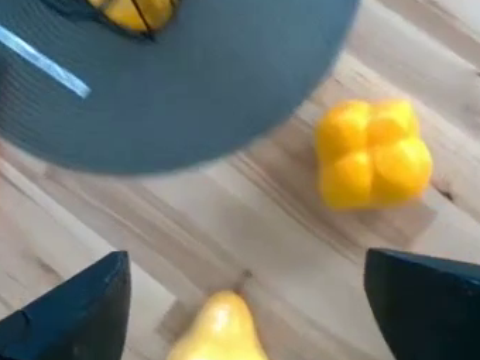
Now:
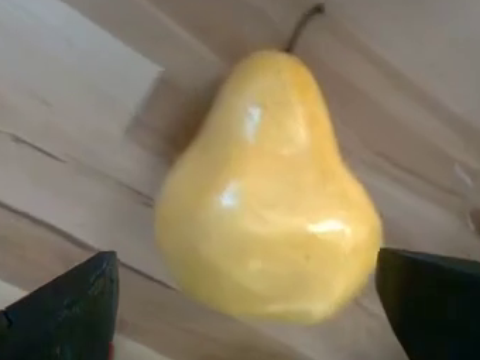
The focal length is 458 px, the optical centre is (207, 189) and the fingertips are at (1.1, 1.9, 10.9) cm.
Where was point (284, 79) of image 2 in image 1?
[226, 300]
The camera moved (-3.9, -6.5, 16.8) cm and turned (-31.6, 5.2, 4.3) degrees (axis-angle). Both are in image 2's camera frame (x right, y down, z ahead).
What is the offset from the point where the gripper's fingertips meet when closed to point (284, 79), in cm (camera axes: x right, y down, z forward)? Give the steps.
In image 1: (226, 300)
Lens distortion: small
With the camera's turn undone = (226, 300) rotated by (31.6, -5.2, -4.3) degrees = (182, 40)
Disparity in x = 182 - 284 = -102 px
Pixels from centre = 182 - 207 = -25 px
Depth = (focal length · move right - pixels from centre · move ahead) / disparity = (458 · (-3.9) - (-25) · 16.8) / (-102) = (-1786.2 - (-420)) / (-102) = -1366.2 / (-102) = 13.4 cm
Right of the camera = (x - centre x) · depth / focal length = (284 - 207) · 13.4 / 458 = 2.3 cm
Down from the camera = (y - centre y) · depth / focal length = (79 - 189) · 13.4 / 458 = -3.2 cm
From the fingertips = (right, down, depth) - fingertips = (2.3, -3.2, 13.4) - (1.1, 1.9, 10.9) = (1.2, -5.1, 2.5) cm
Would closing now pinch that exact spot? no
